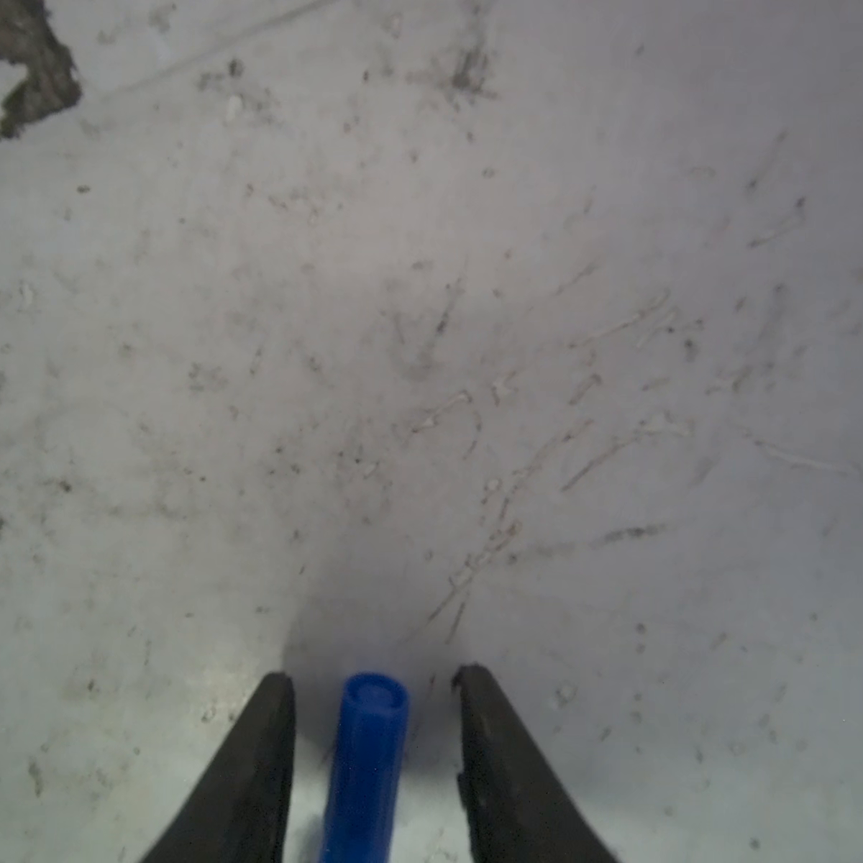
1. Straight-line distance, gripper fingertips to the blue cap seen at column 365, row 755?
0.009 meters
